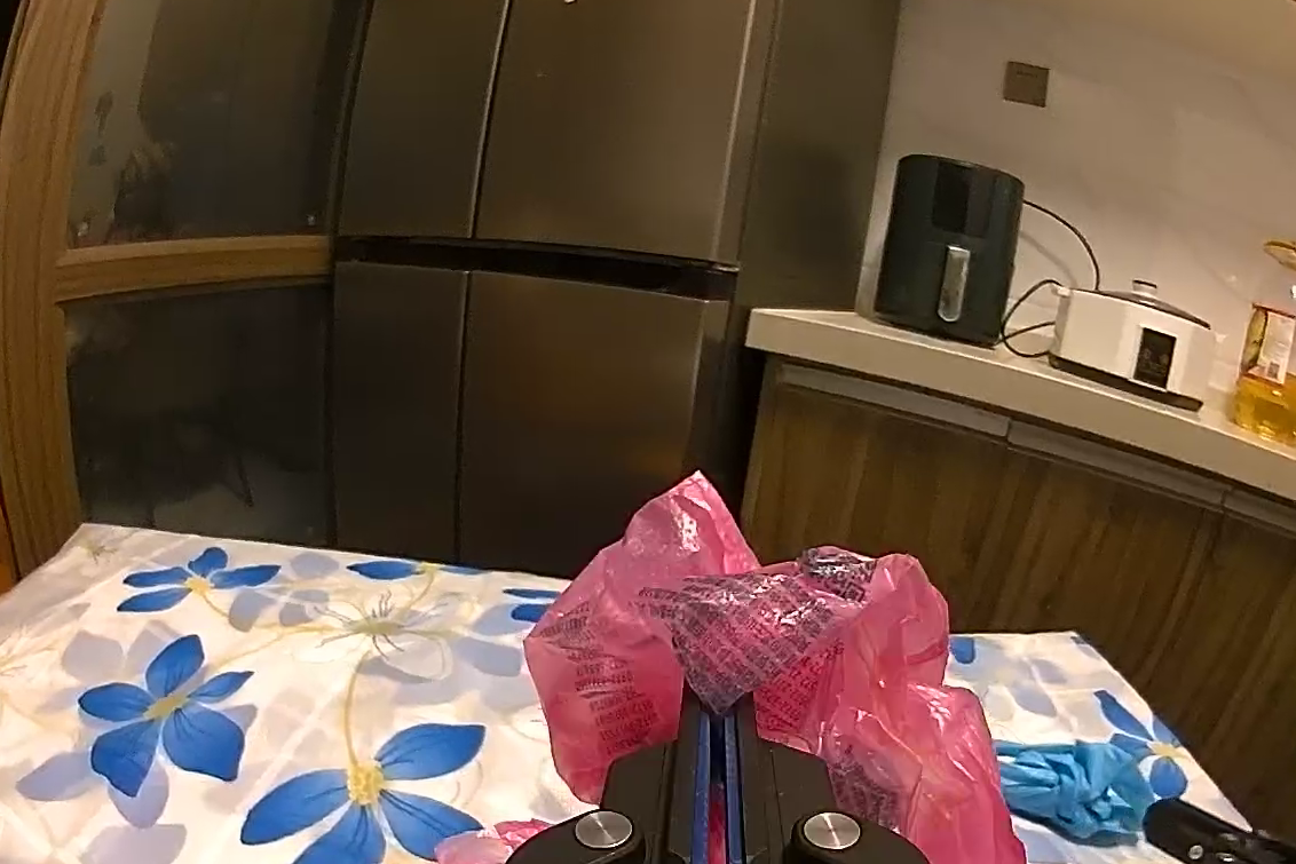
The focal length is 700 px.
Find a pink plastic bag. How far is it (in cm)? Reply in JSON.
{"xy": [837, 640], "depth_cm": 11.7}
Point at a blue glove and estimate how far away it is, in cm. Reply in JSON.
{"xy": [1084, 789], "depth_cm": 25.8}
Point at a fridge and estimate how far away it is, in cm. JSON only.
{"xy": [626, 77], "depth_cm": 68.6}
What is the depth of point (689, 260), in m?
0.73
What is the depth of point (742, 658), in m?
0.11
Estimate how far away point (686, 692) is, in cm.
11.5
